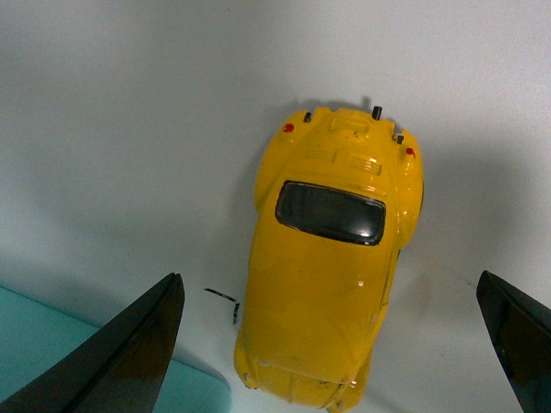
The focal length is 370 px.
- how far is the hand from the yellow beetle toy at the finger tips
- 18 millimetres
